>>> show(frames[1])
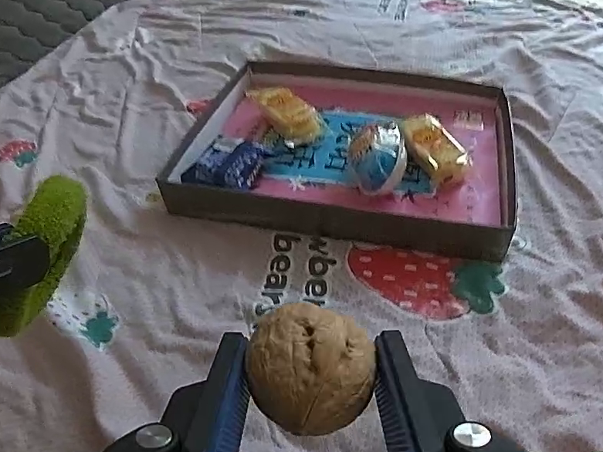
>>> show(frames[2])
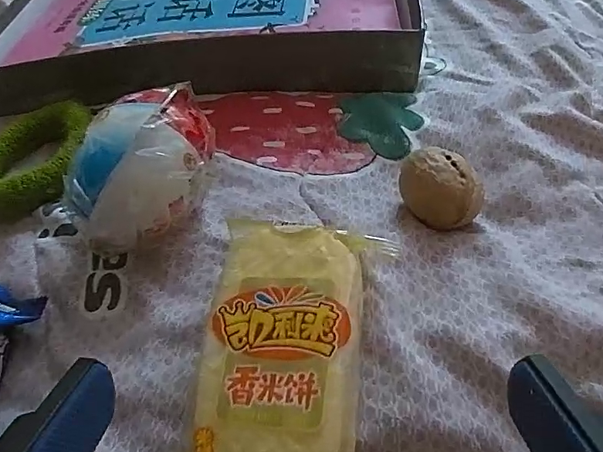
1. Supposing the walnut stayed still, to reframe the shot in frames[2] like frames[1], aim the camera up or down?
Up
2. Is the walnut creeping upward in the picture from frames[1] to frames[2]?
Yes
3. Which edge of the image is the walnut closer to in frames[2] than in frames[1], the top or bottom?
Top
